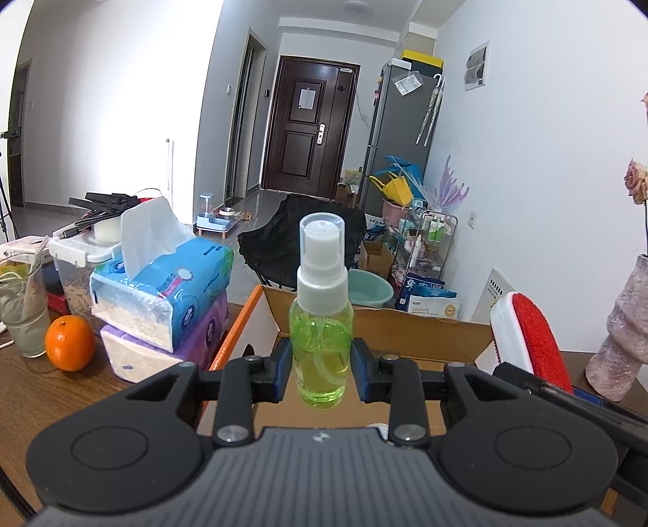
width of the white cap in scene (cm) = 1.7
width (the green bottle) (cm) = 2.7
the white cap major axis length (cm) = 4.1
